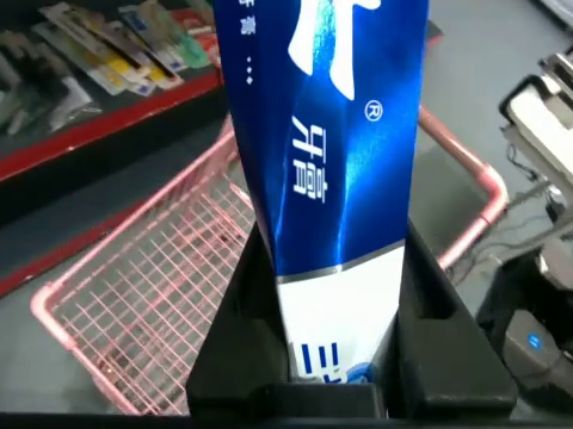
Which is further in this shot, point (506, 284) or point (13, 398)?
point (506, 284)

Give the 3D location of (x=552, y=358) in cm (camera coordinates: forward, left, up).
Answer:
(129.9, -89.4, -48.6)

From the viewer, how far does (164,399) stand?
109.1 centimetres

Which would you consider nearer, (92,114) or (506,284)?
(92,114)

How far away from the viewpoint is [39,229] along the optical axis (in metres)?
1.089

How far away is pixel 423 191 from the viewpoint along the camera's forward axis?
1797 mm

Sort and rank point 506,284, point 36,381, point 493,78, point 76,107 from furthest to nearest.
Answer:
point 493,78 → point 506,284 → point 36,381 → point 76,107

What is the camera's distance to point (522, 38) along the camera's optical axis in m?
2.738

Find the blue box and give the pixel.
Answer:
(327, 131)

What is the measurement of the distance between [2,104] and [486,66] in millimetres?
2553

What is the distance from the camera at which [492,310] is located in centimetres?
148.2

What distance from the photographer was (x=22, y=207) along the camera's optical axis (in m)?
1.092

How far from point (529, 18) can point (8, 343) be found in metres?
3.629

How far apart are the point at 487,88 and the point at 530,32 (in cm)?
92.3

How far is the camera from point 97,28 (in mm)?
929

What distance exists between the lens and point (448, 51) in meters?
2.327

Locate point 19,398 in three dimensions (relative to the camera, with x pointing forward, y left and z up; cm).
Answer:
(102.0, 69.2, -47.9)

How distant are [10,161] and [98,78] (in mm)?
259
